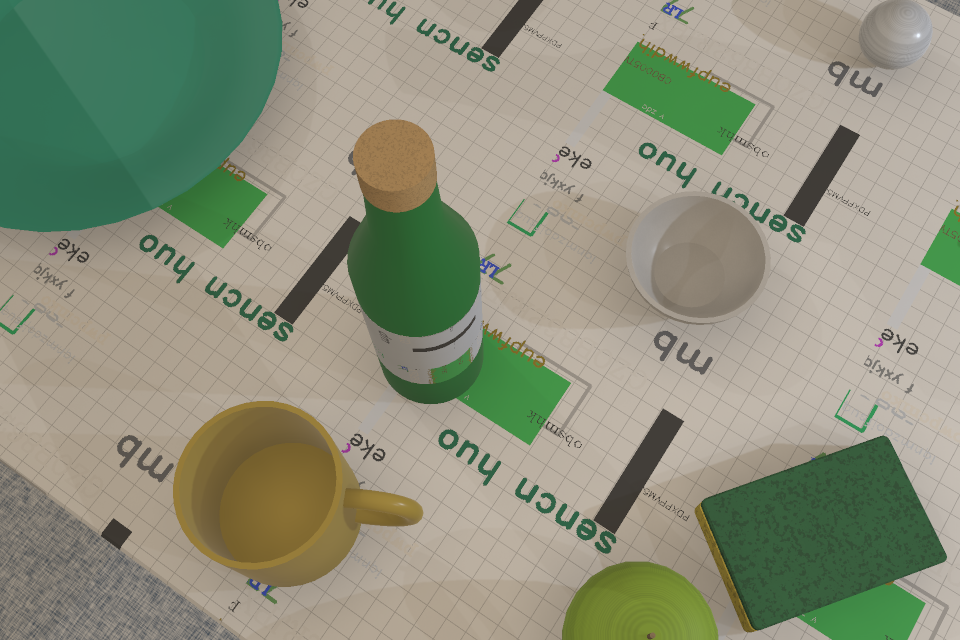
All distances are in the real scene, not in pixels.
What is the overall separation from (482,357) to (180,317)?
180 mm

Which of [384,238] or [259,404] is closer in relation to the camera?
[384,238]

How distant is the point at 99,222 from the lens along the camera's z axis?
0.599 meters

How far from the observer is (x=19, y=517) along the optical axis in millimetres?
1321

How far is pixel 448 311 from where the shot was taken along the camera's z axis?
1.494ft

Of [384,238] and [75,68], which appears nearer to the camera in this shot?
[384,238]

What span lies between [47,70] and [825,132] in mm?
496

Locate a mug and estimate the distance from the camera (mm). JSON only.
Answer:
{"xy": [276, 495], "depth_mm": 560}

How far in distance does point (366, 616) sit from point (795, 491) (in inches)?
9.25

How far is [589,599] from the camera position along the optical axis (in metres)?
0.488

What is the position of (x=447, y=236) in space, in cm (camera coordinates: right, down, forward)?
(-1.4, -3.5, 42.8)

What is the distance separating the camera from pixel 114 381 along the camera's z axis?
0.589 meters

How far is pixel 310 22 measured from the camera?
0.673 meters

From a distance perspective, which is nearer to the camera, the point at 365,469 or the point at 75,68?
the point at 365,469

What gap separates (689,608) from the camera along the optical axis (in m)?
0.479

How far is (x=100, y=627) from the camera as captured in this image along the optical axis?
4.171ft

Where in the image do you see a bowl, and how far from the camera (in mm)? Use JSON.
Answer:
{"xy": [698, 257], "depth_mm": 605}

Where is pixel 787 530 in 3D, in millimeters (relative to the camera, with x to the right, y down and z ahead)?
(159, 109, 528)

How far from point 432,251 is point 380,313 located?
4.7 cm
